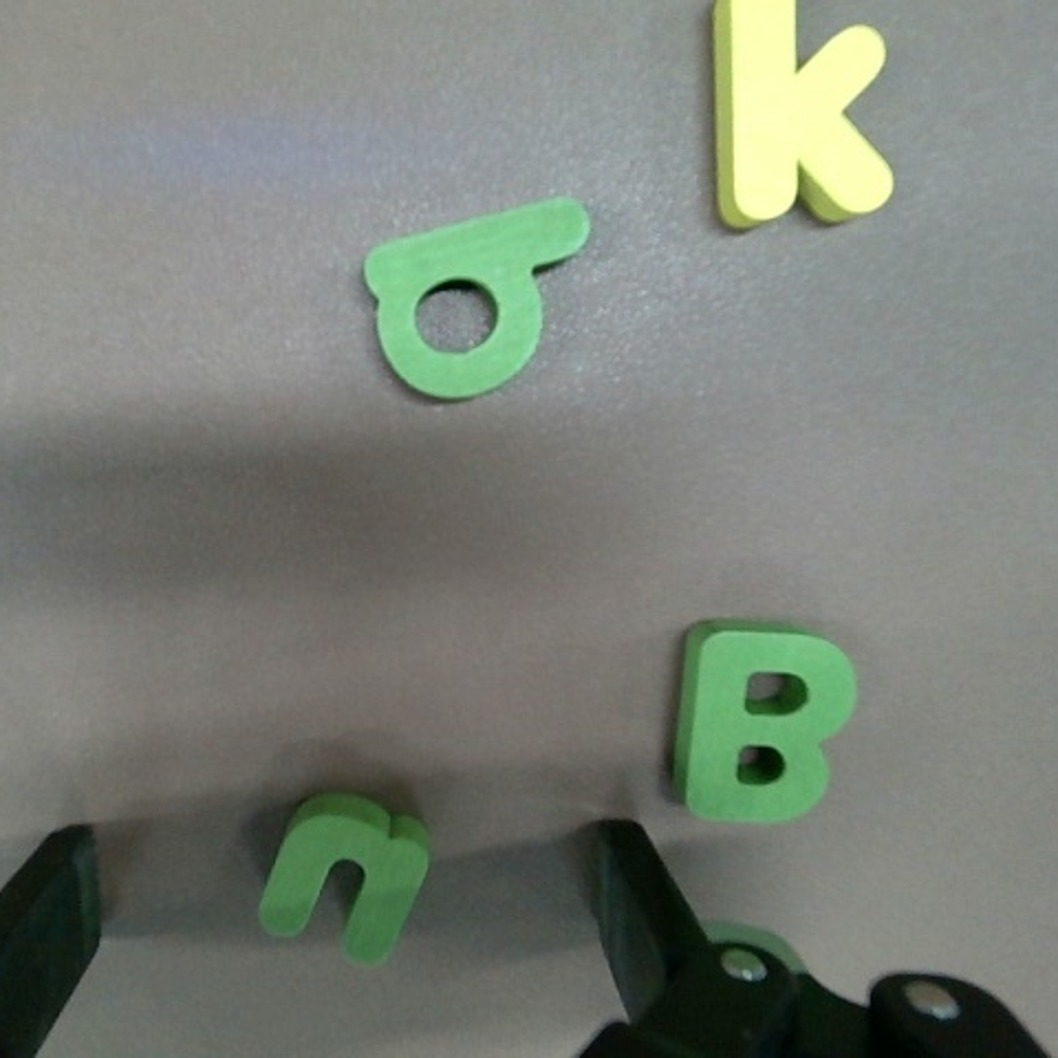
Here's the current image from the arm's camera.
**Question:** Using the yellow letter at <787, 142> as the origin, is the green letter at <748, 759> up or down along the image's vertical axis?
**Answer:** down

**Question:** Would the green letter at <748, 759> be narrow enough to fit between fingers spread 4 centimetres apart? (Y/N)
**Answer:** Y.

**Question:** To place the green letter at <748, 759> at the horizontal centre of the image, should we move it left or right?
**Answer:** left

